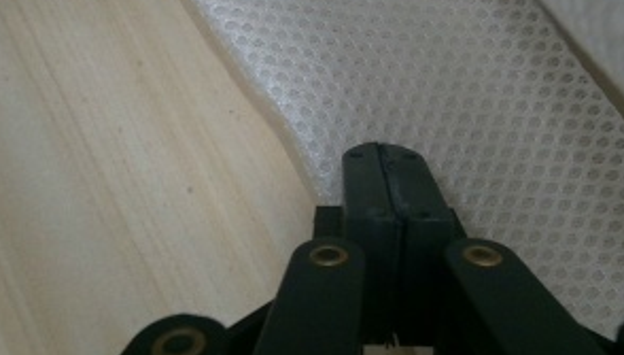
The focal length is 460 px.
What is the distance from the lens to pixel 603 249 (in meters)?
0.096

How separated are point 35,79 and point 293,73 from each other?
2.64 inches

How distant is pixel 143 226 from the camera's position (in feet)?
0.379

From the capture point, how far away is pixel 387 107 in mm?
103

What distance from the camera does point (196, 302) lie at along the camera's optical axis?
0.113 meters

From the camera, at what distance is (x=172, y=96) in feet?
0.391

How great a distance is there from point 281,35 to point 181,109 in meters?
0.032

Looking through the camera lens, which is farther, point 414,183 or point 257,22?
point 257,22

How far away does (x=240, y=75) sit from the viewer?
119mm

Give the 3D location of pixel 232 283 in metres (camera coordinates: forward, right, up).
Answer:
(0.113, -0.019, -0.025)

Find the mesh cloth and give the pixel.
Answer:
[442, 39]

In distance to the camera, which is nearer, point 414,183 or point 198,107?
point 414,183

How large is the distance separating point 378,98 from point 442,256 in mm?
50

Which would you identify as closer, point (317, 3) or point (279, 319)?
point (279, 319)

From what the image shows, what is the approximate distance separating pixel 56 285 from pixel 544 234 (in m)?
0.113

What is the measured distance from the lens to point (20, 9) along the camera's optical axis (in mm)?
124

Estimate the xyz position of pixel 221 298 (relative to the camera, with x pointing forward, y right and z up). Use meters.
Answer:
(0.113, -0.021, -0.029)

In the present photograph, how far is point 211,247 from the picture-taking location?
11.4 cm
